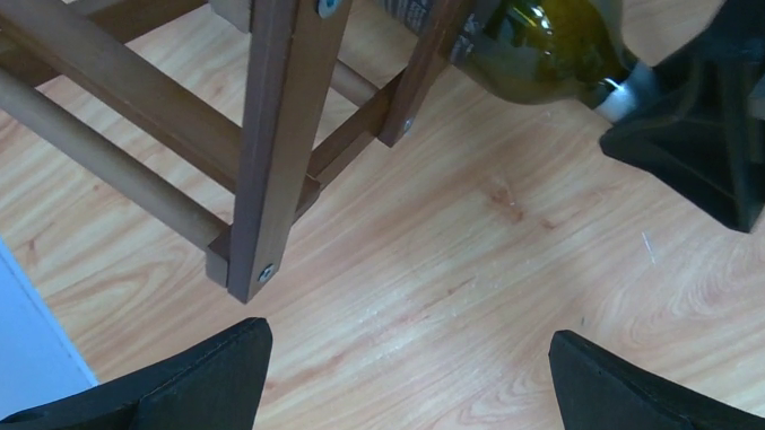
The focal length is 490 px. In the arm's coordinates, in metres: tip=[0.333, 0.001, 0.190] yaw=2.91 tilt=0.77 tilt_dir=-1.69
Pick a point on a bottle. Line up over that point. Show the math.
Bottle: at (540, 50)
Where the gripper would land: (442, 276)
Error right in the picture ≈ 0.045 m
Error up in the picture ≈ 0.109 m
Picture right, in the arm's axes = (cos(yaw), sin(yaw)) = (cos(2.91), sin(2.91)) = (-0.973, 0.230)
Picture up, in the arm's axes = (-sin(yaw), cos(yaw)) = (-0.230, -0.973)
Move = error right × picture right + error up × picture up = 0.045 × (-0.973, 0.230) + 0.109 × (-0.230, -0.973) = (-0.069, -0.096) m
Target = tip + move = (0.333, 0.001) + (-0.069, -0.096) = (0.264, -0.095) m
Distance to move = √((-0.069)² + (-0.096)²) = 0.118 m
Lined up before the move (within 0.02 m)? 0.118 ≥ 0.02, so no
